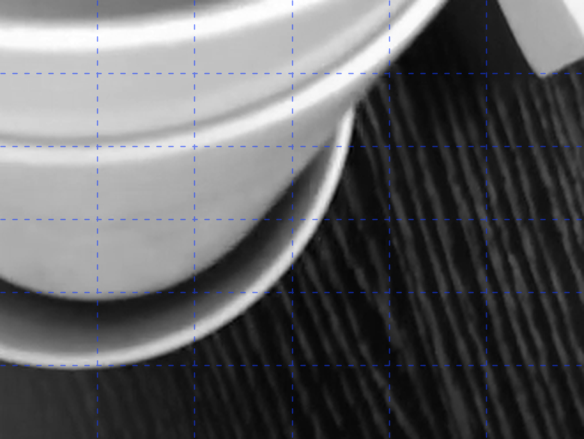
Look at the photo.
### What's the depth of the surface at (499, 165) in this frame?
28.5 centimetres

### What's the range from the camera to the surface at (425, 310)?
28.4 centimetres

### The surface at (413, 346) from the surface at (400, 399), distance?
1.4 centimetres

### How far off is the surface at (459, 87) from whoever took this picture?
28.6 centimetres

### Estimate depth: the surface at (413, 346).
28.3 centimetres

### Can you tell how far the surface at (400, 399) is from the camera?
28.1 centimetres

